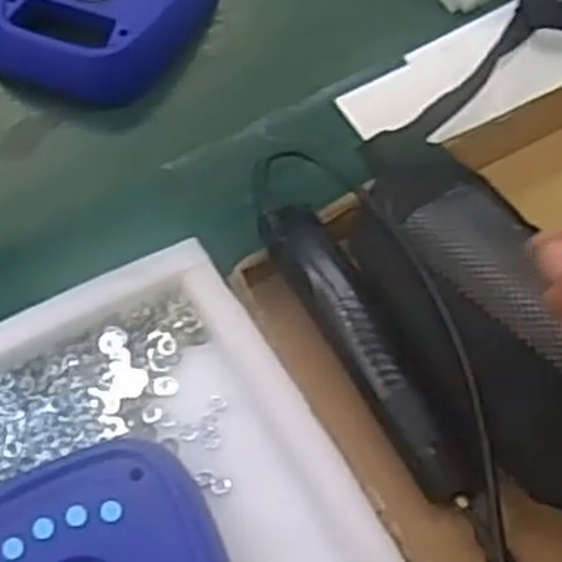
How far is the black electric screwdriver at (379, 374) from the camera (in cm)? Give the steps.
Opposite edges: (276, 209), (465, 501)
True size parallel to the image plane ~ 21.0 cm
Size in the image = sqrt((465 - 276)**2 + (501 - 209)**2) = 348 px
Focal length ~ 910 px
Depth = focal length * true size / size in the image = 910 * 21.0 / 348 = 54.9 cm
